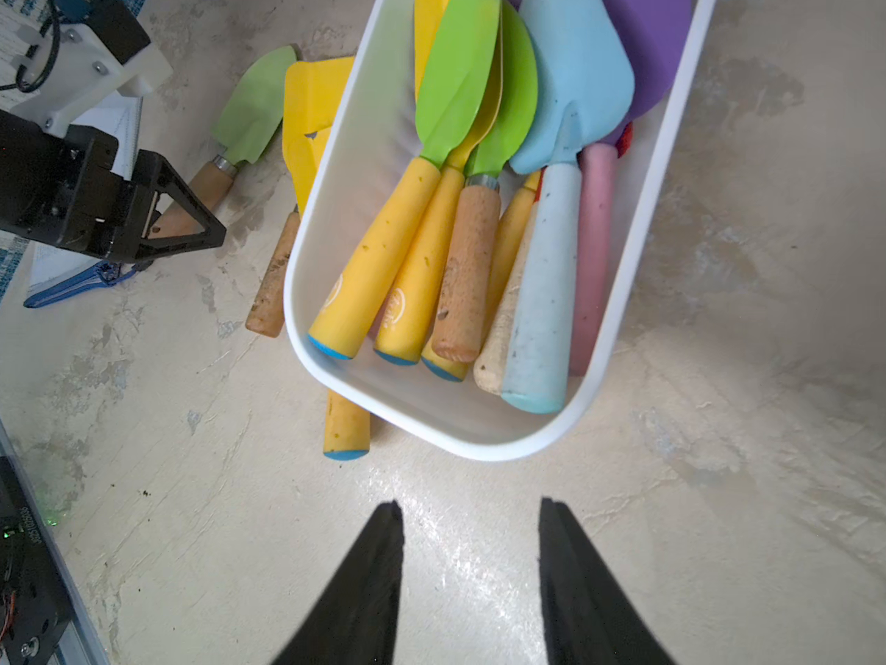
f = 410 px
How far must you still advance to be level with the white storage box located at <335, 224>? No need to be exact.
Approx. 15 centimetres.
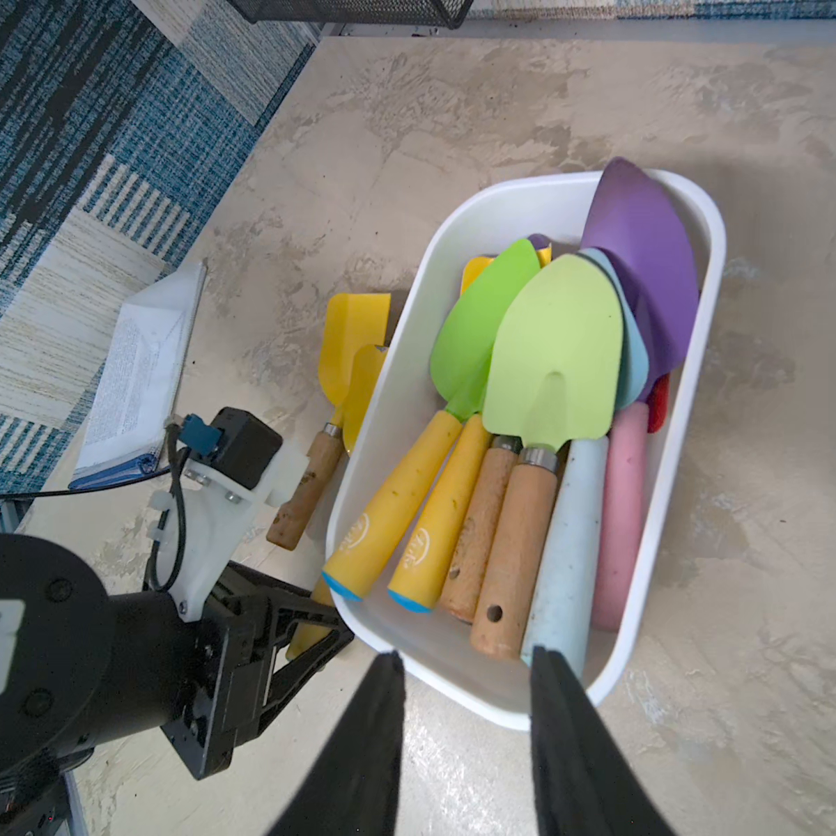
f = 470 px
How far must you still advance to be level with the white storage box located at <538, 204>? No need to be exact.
Approx. 24 centimetres.
